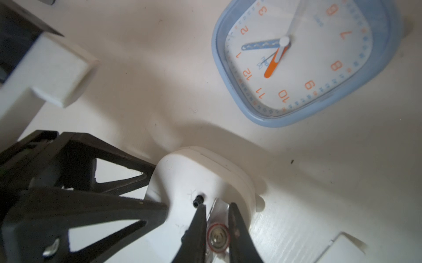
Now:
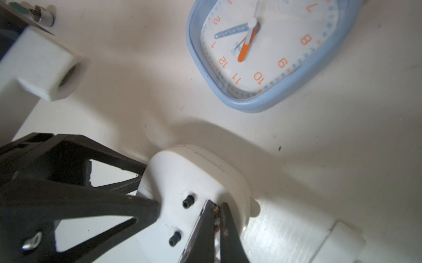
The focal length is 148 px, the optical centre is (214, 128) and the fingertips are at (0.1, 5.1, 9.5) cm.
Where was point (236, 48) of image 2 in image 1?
[263, 62]
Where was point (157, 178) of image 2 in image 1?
[165, 180]
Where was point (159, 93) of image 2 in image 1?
[170, 94]
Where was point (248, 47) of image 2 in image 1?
[276, 64]
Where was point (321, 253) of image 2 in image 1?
[322, 260]
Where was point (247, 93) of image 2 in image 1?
[269, 109]
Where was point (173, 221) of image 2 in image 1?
[183, 220]
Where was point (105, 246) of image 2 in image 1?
[116, 247]
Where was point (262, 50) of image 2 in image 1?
[290, 69]
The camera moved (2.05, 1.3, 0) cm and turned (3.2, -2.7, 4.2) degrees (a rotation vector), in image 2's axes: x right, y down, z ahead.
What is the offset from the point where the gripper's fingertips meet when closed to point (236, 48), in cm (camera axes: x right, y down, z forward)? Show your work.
Same point in image 1: (263, 62)
Lens distortion: small
Corrected for the turn = (263, 62) rotated by (-3.2, 2.7, -4.2) degrees = (265, 67)
Disparity in x = 265 - 236 = 29 px
Pixels from centre = 265 - 214 = 51 px
Depth = (focal length * move right - pixels from centre * move ahead) / disparity = (148 * 2.05 - 51 * 0) / 29 = (303.4 - 0) / 29 = 303.4 / 29 = 10.5 cm
Right of the camera ~ 1.6 cm
Down from the camera ~ -5.4 cm
From the fingertips = (right, down, depth) - fingertips = (1.6, -5.4, 10.5) - (0.1, 5.1, 9.5) = (1.5, -10.5, 1.0) cm
Between the fingers? no
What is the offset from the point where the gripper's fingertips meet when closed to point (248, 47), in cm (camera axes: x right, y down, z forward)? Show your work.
Same point in image 1: (276, 64)
Lens distortion: small
Corrected for the turn = (276, 64) rotated by (-3.2, 2.7, -4.2) degrees = (278, 68)
Disparity in x = 278 - 248 = 30 px
Pixels from centre = 278 - 214 = 64 px
Depth = (focal length * move right - pixels from centre * move ahead) / disparity = (148 * 2.05 - 64 * 0) / 30 = (303.4 - 0) / 30 = 303.4 / 30 = 10.1 cm
Right of the camera ~ 2.3 cm
Down from the camera ~ -5.2 cm
From the fingertips = (right, down, depth) - fingertips = (2.3, -5.2, 10.1) - (0.1, 5.1, 9.5) = (2.2, -10.3, 0.6) cm
Between the fingers? no
